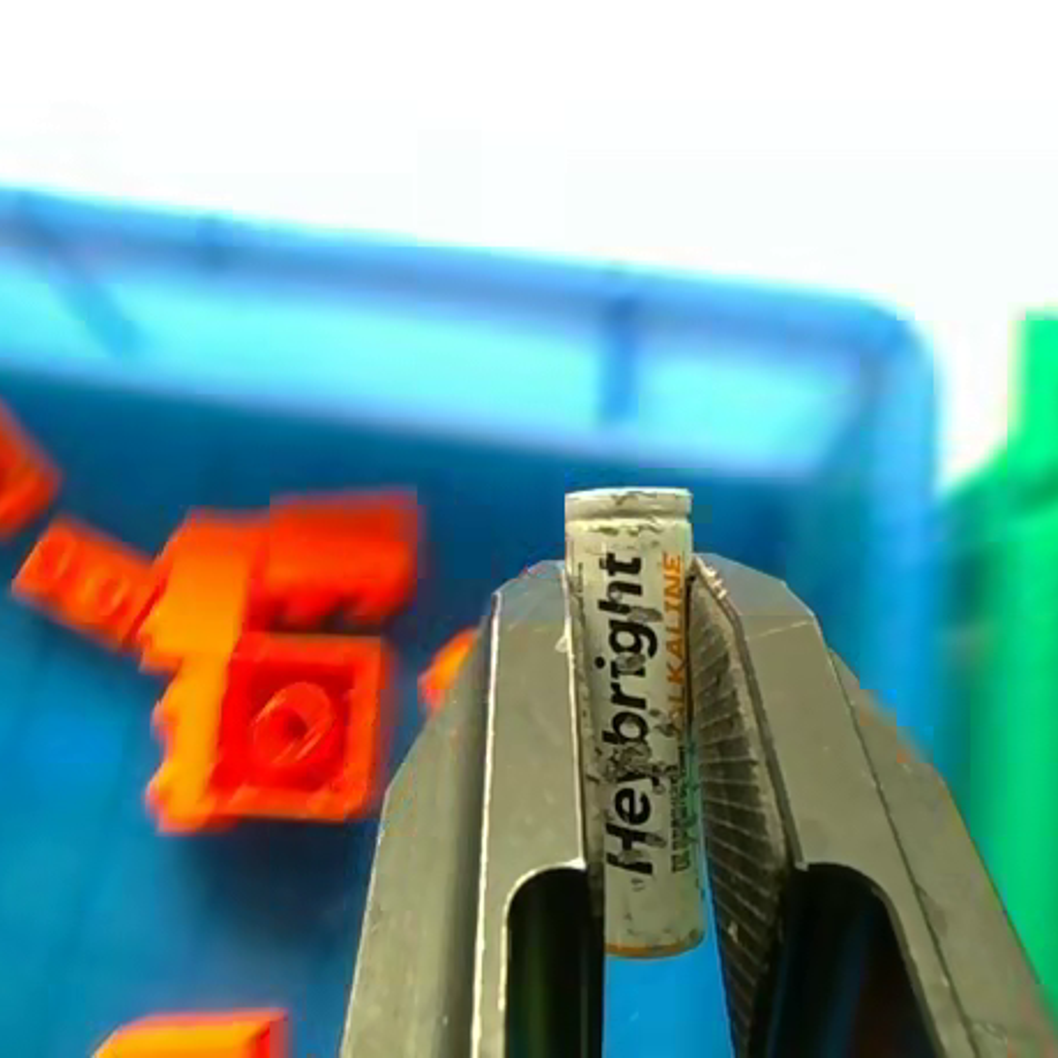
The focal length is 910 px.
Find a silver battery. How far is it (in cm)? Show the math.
Pixel: (628, 538)
Edge pixels: (627, 488), (642, 954)
Size in pixels = √((642 - 627)² + (954 - 488)²) = 466 px
Real size ≈ 4.8 cm
Distance from the camera = focal length · real size / size in pixels = 910 · 4.8 / 466 = 9.4 cm
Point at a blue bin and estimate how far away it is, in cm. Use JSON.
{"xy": [199, 360], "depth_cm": 21.2}
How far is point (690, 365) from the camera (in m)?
0.186
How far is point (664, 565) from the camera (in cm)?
9.6
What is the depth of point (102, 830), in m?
0.187
